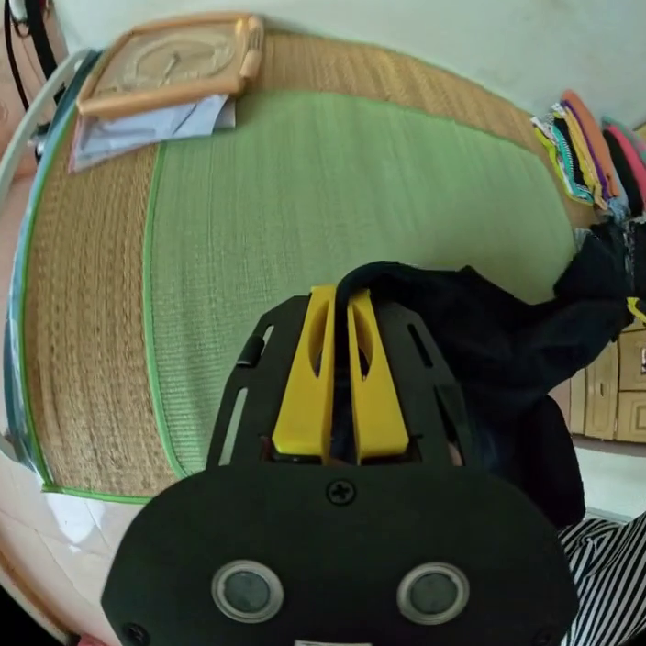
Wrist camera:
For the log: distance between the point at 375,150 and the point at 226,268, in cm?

36.6

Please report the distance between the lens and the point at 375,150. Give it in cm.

42.9

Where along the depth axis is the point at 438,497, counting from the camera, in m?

0.047

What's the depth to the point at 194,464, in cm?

31.2

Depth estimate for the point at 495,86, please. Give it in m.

0.560

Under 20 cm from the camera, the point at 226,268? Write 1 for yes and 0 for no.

0

